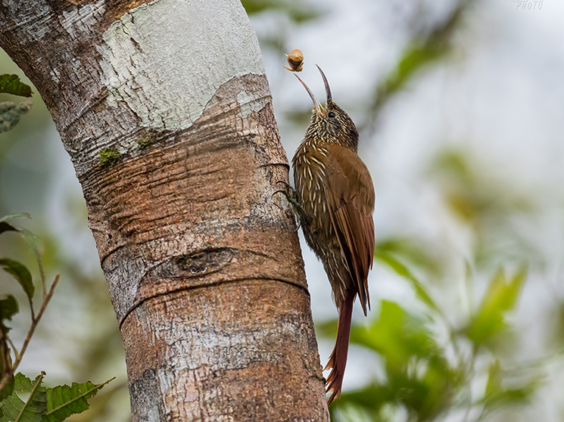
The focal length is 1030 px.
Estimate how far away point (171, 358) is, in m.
0.364
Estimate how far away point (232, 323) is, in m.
0.365
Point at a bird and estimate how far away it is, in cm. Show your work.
Position in the image: (335, 215)
Edges: (317, 66), (340, 395)
Span in the image = sqrt((340 - 317)**2 + (395 - 66)**2) = 330 px
Actual span ~ 19.0 cm
Depth = focal length * actual span / span in the image = 1030 * 19.0 / 330 = 59.3 cm
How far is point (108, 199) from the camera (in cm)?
38.9
